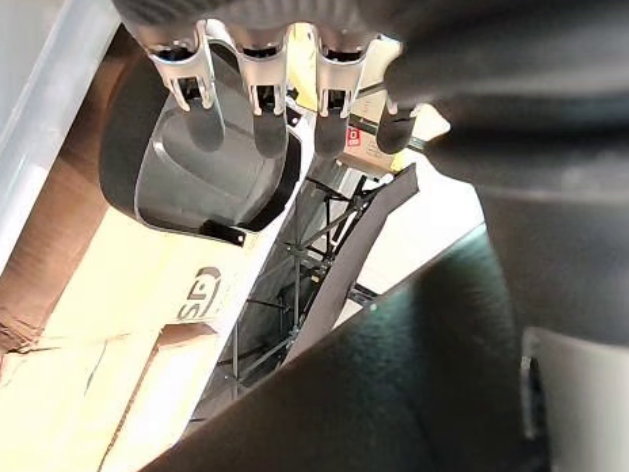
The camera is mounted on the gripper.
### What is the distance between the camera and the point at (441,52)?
The camera is 5.7 cm from the point at (441,52).

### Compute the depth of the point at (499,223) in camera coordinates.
Depth: 6.2 cm.

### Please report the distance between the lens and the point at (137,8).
8.7 cm or so.

